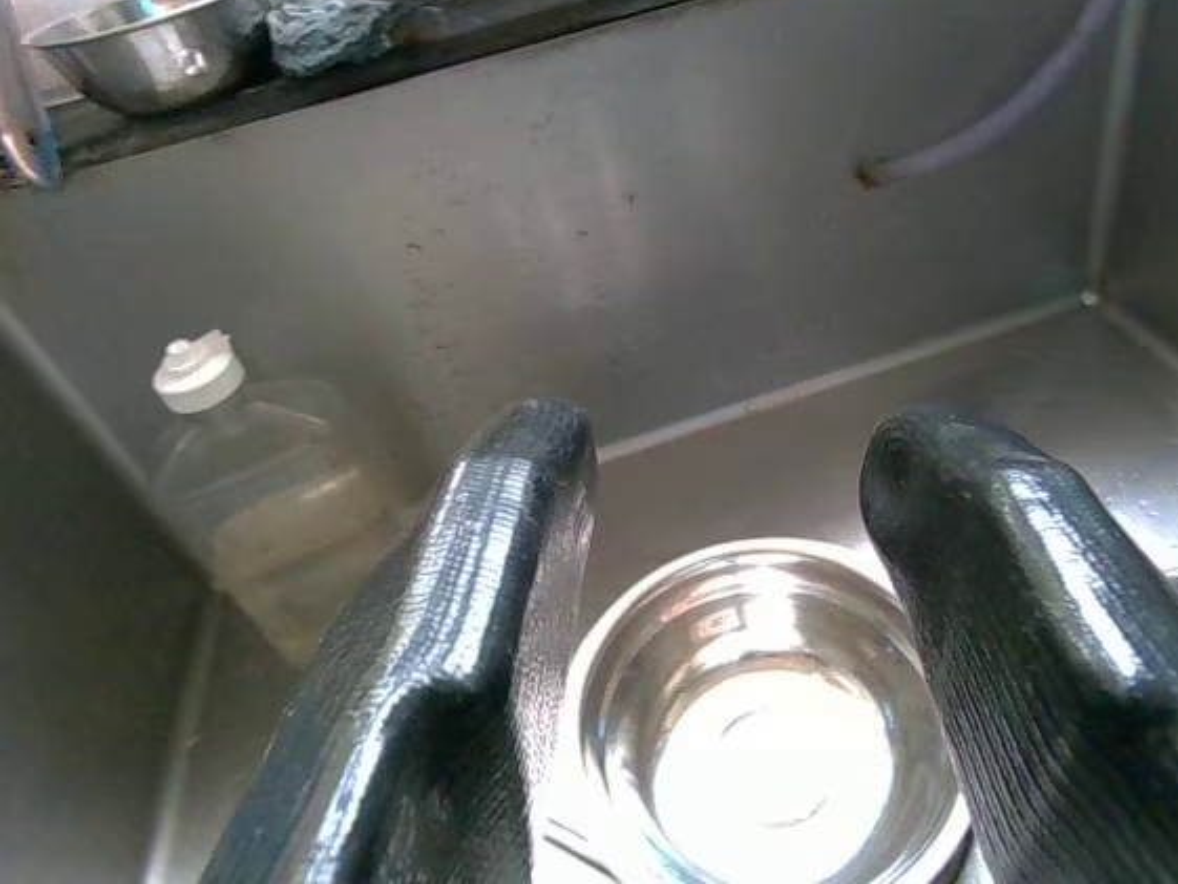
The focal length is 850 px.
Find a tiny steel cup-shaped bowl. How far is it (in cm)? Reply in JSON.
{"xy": [148, 47], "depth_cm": 29.4}
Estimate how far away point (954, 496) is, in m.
0.08
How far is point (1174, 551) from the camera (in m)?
0.35
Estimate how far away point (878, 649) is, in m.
0.32
